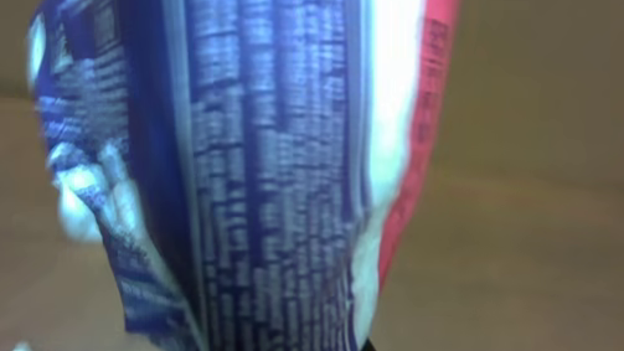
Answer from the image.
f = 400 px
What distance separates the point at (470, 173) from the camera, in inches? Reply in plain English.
The point at (470, 173) has a depth from the camera of 21.4 inches.
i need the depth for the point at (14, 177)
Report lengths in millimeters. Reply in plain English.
The point at (14, 177) has a depth from the camera of 414 millimeters.
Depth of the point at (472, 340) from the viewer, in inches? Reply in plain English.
In this image, the depth of the point at (472, 340) is roughly 17.3 inches.
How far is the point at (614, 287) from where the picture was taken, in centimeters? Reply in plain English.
The camera is separated from the point at (614, 287) by 50.8 centimeters.
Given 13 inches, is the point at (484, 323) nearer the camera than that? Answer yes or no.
No
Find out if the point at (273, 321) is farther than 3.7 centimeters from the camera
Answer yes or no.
Yes
